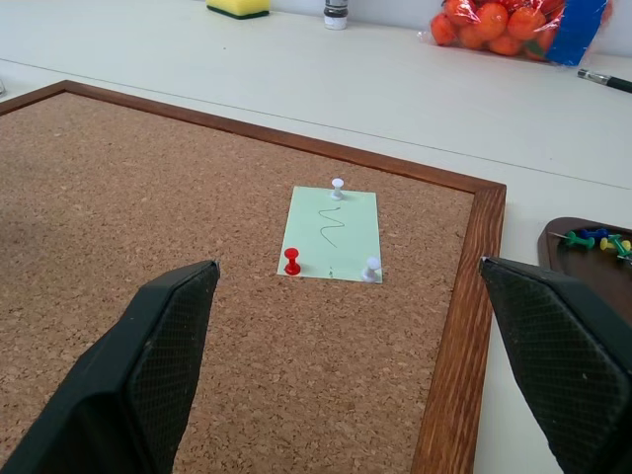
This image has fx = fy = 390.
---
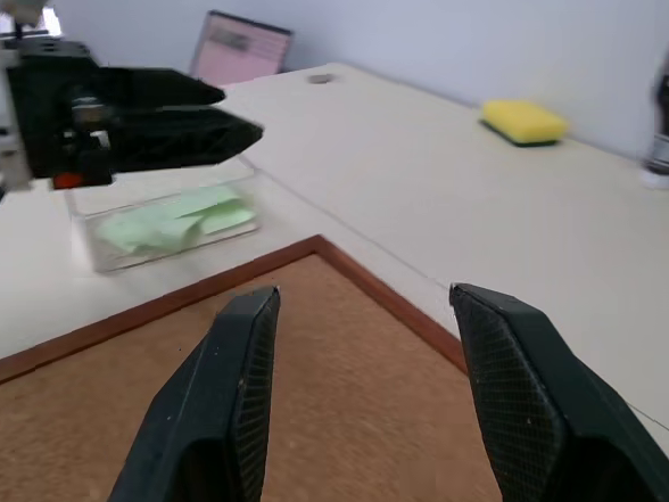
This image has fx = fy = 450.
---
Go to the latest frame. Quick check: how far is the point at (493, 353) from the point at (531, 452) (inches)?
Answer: 0.7 inches.
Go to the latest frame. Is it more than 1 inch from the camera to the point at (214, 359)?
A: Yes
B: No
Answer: A
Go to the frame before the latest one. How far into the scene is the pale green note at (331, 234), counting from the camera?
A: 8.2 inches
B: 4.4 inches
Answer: A
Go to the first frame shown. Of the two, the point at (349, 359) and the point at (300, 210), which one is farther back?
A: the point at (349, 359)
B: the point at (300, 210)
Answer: B
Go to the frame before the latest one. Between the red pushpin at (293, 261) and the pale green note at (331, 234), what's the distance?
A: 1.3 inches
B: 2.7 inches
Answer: A
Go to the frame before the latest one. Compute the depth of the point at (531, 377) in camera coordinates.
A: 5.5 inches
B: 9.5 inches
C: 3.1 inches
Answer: C
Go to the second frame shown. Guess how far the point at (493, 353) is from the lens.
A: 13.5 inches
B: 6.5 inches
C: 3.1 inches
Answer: C
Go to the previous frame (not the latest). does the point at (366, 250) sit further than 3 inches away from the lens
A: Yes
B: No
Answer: A
